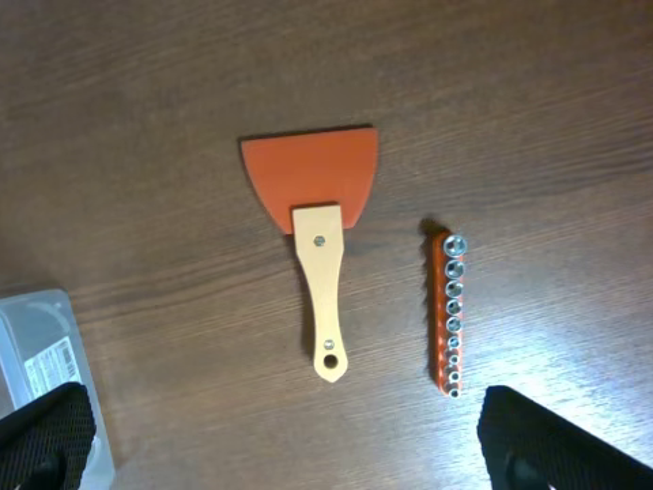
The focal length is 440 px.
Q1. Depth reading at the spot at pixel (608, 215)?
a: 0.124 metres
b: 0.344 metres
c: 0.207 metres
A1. b

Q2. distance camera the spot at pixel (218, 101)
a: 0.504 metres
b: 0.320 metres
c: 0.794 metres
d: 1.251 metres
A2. b

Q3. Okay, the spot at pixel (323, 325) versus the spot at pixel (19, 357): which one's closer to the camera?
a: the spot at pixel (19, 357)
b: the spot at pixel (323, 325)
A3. a

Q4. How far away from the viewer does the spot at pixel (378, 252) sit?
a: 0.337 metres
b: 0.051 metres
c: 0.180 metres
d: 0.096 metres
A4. a

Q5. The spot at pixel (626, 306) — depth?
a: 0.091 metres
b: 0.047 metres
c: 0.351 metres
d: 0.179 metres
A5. c

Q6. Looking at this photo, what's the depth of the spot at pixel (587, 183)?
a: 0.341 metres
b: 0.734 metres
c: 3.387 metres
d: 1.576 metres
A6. a

